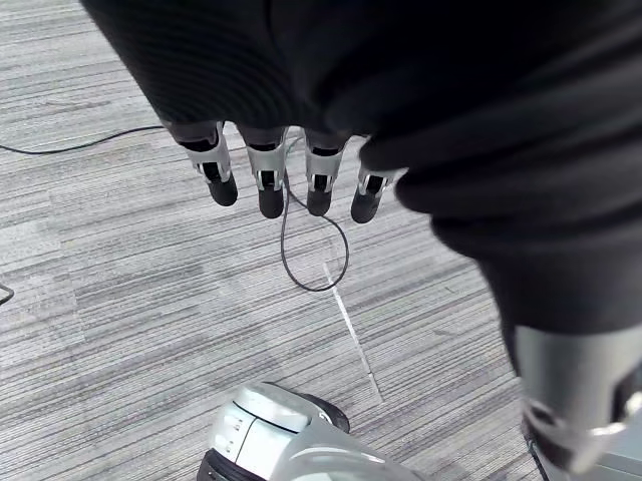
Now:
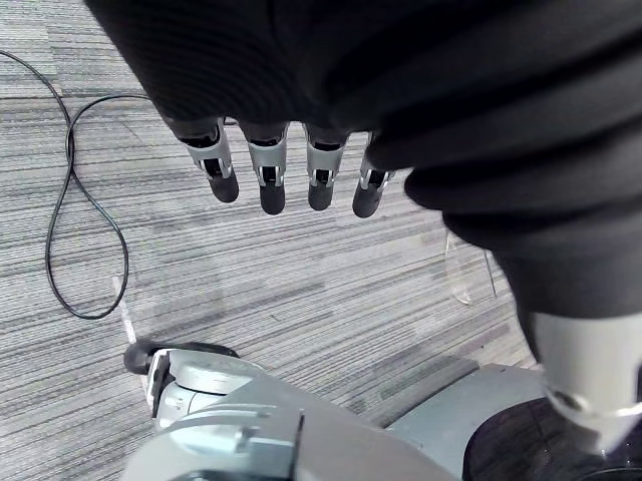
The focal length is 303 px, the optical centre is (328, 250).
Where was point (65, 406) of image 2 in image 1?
[308, 361]
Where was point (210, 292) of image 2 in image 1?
[392, 270]
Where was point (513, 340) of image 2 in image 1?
out of view
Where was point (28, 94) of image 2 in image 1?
hidden
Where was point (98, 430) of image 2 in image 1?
[332, 381]
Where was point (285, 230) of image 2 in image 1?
hidden
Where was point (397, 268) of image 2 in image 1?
hidden
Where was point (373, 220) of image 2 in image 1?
hidden
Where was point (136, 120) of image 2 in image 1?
hidden
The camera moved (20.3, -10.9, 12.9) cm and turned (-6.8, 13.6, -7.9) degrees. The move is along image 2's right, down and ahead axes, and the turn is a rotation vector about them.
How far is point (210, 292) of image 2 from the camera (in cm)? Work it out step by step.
Same point in image 1: (392, 270)
Lens distortion: small
With the camera's turn undone = (392, 270) rotated by (6.8, -13.6, 7.9) degrees = (318, 237)
Disparity in x = 318 - 210 = 108 px
Pixels from centre = 318 - 328 = -10 px
Depth = (focal length * move right - pixels from centre * move ahead) / disparity = (303 * 20.3 - (-10) * 12.9) / 108 = (6150.9 - (-129)) / 108 = 6279.9 / 108 = 58.1 cm
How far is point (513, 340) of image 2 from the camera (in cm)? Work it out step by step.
Same point in image 1: out of view, so can't triangulate
Depth by eye: about 103.5 cm
